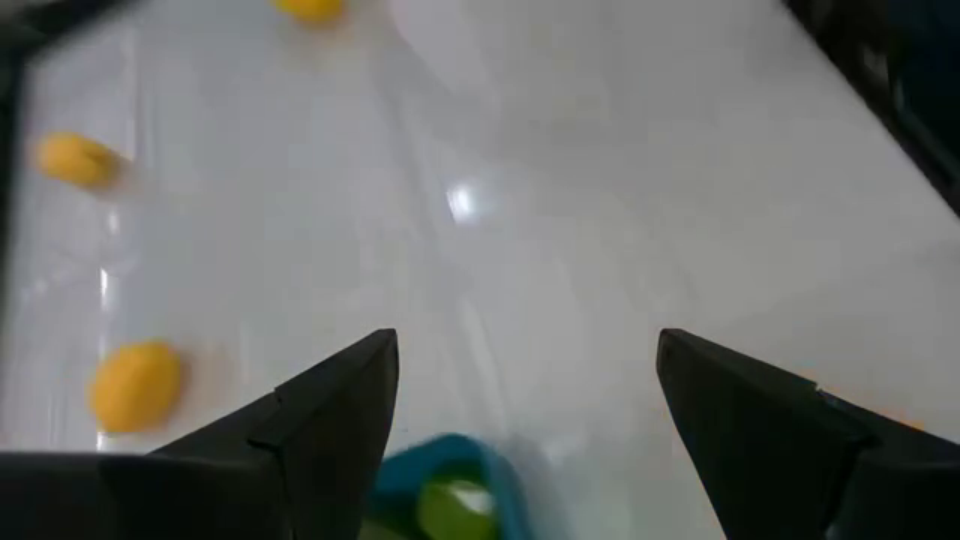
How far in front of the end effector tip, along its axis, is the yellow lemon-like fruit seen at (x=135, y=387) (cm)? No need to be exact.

~20 cm

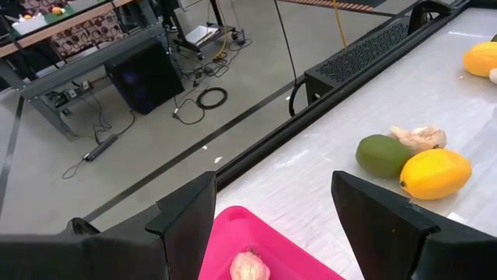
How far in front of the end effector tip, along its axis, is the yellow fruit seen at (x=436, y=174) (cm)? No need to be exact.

~13 cm

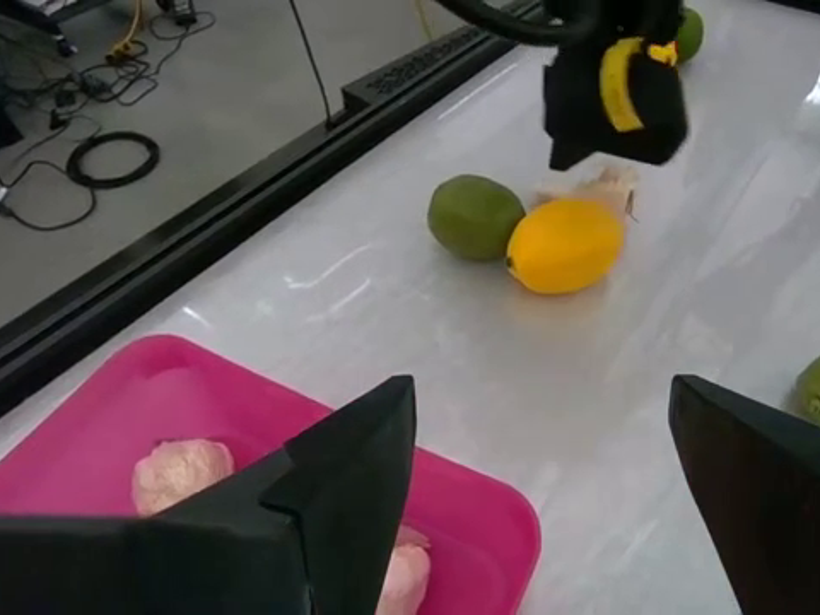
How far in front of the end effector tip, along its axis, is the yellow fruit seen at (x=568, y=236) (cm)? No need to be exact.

~21 cm

